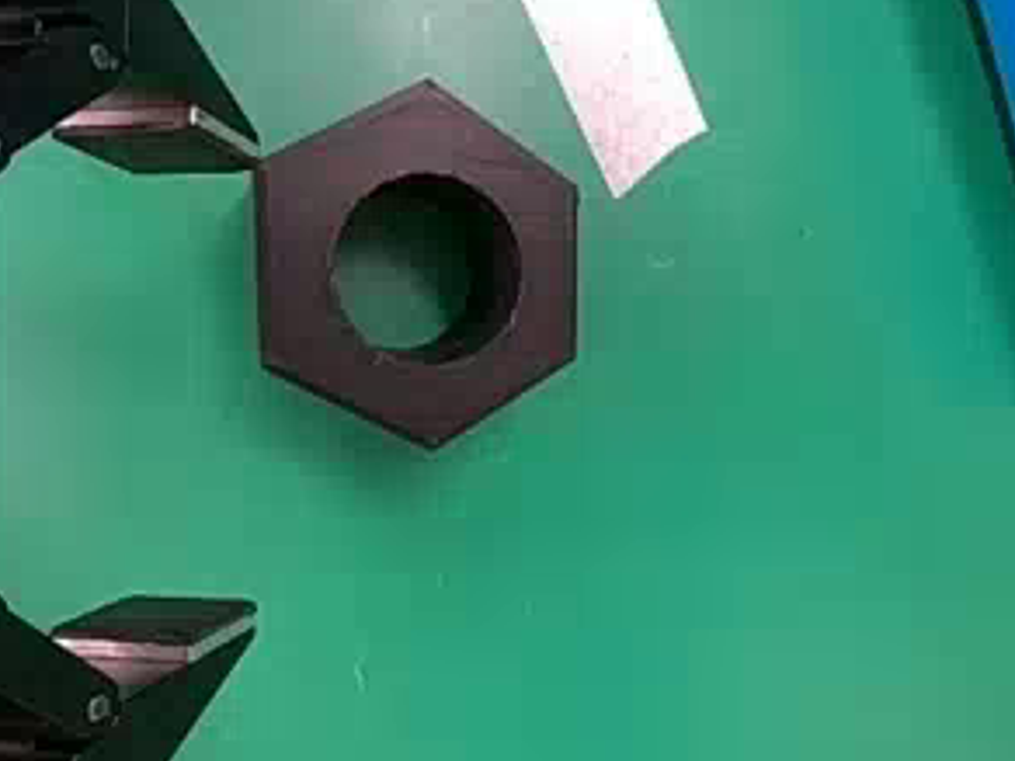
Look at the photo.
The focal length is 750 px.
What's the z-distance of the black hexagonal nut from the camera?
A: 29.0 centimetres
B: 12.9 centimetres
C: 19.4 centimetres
C
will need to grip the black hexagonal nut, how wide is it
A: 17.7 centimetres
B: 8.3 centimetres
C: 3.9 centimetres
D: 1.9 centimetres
B
